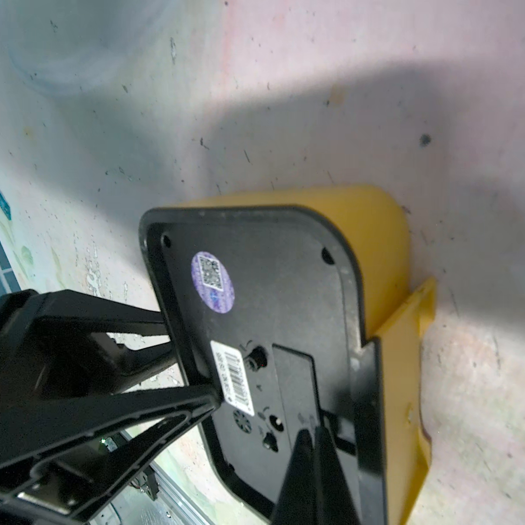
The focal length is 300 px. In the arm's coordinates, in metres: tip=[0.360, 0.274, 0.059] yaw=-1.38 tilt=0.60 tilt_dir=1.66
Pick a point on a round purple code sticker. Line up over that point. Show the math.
Round purple code sticker: pixel (211, 278)
Going straight down, the gripper lands at: (366, 359)
Gap right in the picture ~ -0.043 m
Gap up in the picture ~ 0.041 m
Picture right, in the arm's axes = (cos(yaw), sin(yaw)) = (cos(-1.38), sin(-1.38)) = (0.190, -0.982)
Picture up, in the arm's axes = (-sin(yaw), cos(yaw)) = (0.982, 0.190)
Move = gap right * picture right + gap up * picture up = -0.043 * (0.190, -0.982) + 0.041 * (0.982, 0.190) = (0.032, 0.050) m
Goal = tip + move = (0.360, 0.274) + (0.032, 0.050) = (0.392, 0.324) m
Distance to move = sqrt(0.032**2 + 0.050**2) = 0.059 m
Lined up before moving (within 0.02 m)? 0.059 >= 0.02, so no
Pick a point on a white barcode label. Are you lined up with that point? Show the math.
White barcode label: pixel (228, 356)
Going straight down, the gripper lands at: (366, 359)
Gap right in the picture ~ -0.037 m
Gap up in the picture ~ 0.013 m
Picture right, in the arm's axes = (cos(yaw), sin(yaw)) = (cos(-1.38), sin(-1.38)) = (0.190, -0.982)
Picture up, in the arm's axes = (-sin(yaw), cos(yaw)) = (0.982, 0.190)
Move = gap right * picture right + gap up * picture up = -0.037 * (0.190, -0.982) + 0.013 * (0.982, 0.190) = (0.006, 0.039) m
Goal = tip + move = (0.360, 0.274) + (0.006, 0.039) = (0.366, 0.313) m
Distance to move = sqrt(0.006**2 + 0.039**2) = 0.039 m
Lined up (within 0.02 m)? 0.039 >= 0.02, so no
